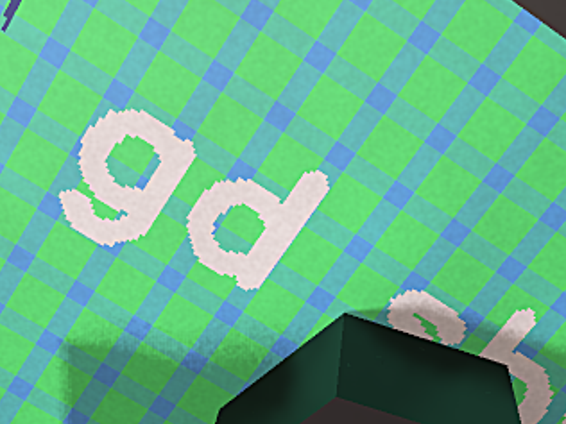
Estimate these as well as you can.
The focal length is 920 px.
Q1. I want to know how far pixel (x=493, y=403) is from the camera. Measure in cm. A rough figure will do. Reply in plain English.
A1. The distance from the camera to pixel (x=493, y=403) comes out to 11 cm.

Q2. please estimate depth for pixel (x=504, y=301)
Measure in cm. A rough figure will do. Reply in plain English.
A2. The photo places pixel (x=504, y=301) at a depth of 11 cm.

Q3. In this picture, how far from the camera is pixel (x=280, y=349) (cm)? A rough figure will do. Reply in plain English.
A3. From the viewpoint of this photo, pixel (x=280, y=349) is 12 cm away.

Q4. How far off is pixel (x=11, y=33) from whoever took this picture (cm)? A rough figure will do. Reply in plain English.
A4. The scene depth at pixel (x=11, y=33) is 11 cm.

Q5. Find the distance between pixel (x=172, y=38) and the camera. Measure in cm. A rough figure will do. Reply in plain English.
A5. Pixel (x=172, y=38) lies at roughly 11 cm from the camera.

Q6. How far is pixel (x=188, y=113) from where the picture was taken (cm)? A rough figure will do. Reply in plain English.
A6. Pixel (x=188, y=113) lies at roughly 11 cm from the camera.

